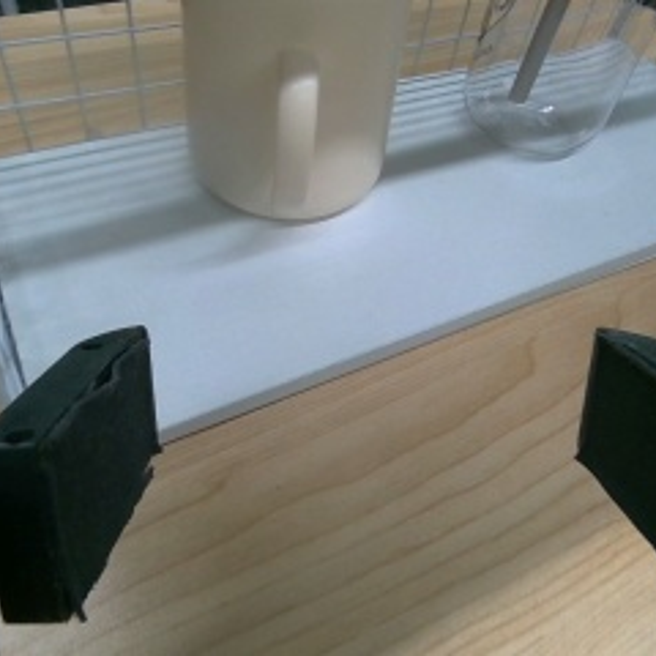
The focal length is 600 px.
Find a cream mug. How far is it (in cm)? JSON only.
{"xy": [291, 61], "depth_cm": 17.3}
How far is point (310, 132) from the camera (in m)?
0.179
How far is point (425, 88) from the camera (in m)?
0.323
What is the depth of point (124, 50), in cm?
34.6
